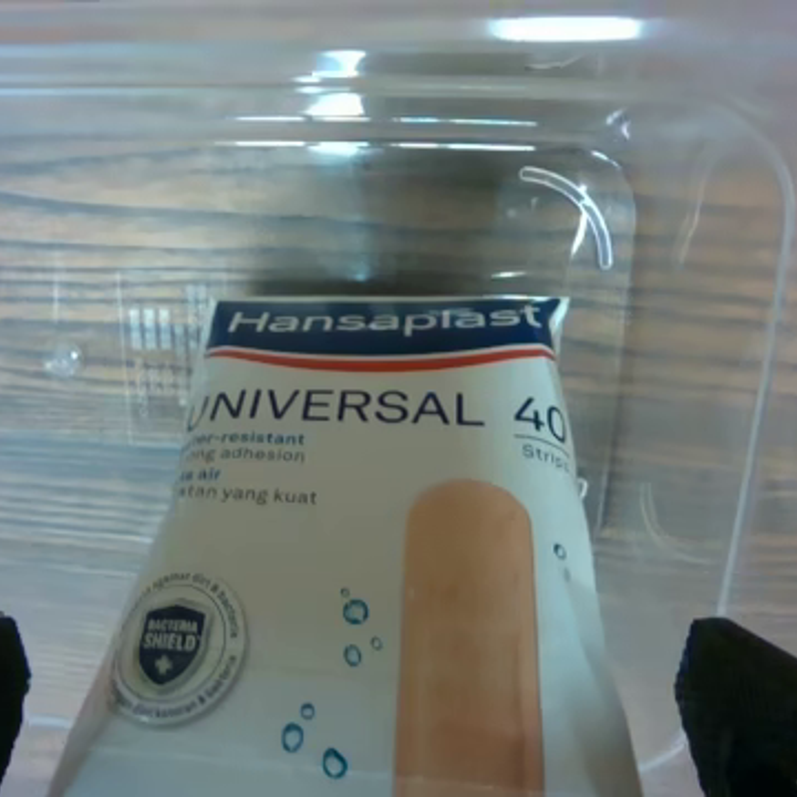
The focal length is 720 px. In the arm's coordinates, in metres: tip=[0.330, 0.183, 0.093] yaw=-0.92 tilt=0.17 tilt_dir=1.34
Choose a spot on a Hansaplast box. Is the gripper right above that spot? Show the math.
Hansaplast box: at (370, 510)
Going straight down, the gripper lands at: (343, 640)
Offset right in the picture ≈ 0.003 m
Offset up in the picture ≈ 0.010 m
Picture right, in the arm's axes = (cos(yaw), sin(yaw)) = (cos(-0.92), sin(-0.92)) = (0.606, -0.796)
Picture up, in the arm's axes = (-sin(yaw), cos(yaw)) = (0.796, 0.606)
Move = offset right · picture right + offset up · picture up = 0.003 · (0.606, -0.796) + 0.010 · (0.796, 0.606) = (0.010, 0.004) m
New position = tip + move = (0.330, 0.183) + (0.010, 0.004) = (0.340, 0.187) m
Distance to move = √(0.010² + 0.004²) = 0.011 m
Lined up (within 0.02 m)? 0.011 < 0.02, so yes
